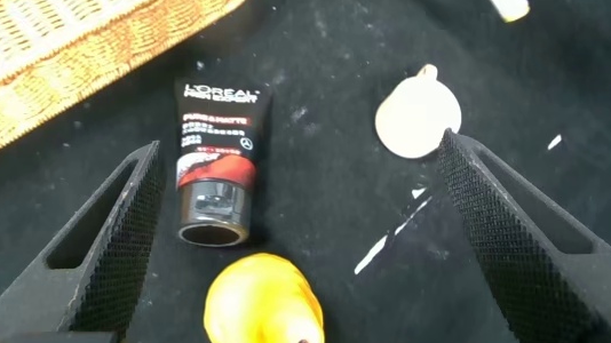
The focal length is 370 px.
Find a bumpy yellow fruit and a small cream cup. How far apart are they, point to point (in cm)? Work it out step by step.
Bumpy yellow fruit: at (261, 311), depth ≈ 18.9 cm
Small cream cup: at (415, 117), depth ≈ 27.7 cm
Difference in the image plane ≈ 15.8 cm
Depth difference = 27.7 - 18.9 = 8.8 cm
Straight-line distance = sqrt(difference in the image plane^2 + depth difference^2) = sqrt(15.8^2 + 8.8^2) = 18.1 cm
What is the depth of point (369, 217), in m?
0.283
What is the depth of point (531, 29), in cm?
36.8
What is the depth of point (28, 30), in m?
0.277
